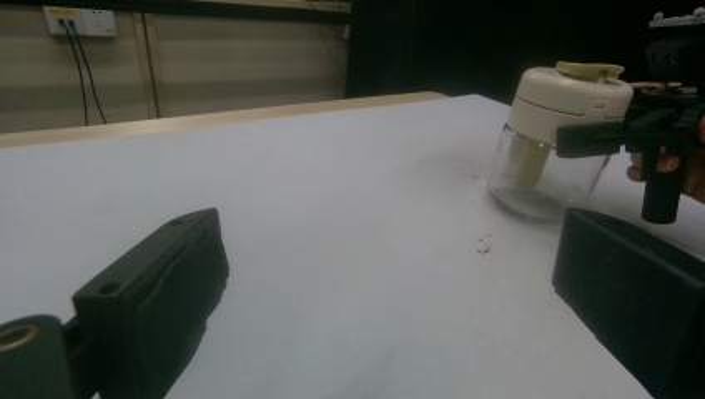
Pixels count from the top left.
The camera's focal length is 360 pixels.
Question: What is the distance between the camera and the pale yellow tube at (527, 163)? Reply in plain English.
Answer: The camera is 29 centimeters from the pale yellow tube at (527, 163).

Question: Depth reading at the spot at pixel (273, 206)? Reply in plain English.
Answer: It's roughly 28 centimeters from the lens.

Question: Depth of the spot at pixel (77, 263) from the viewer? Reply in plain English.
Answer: Close to 21 centimeters.

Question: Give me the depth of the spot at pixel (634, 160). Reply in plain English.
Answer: That's 29 centimeters.

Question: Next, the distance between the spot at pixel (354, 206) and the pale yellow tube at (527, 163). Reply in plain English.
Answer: Just about 14 centimeters.

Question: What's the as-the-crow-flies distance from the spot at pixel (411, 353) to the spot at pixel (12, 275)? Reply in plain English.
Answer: The distance is about 21 centimeters.

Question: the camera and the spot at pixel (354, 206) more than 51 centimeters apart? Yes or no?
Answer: No.

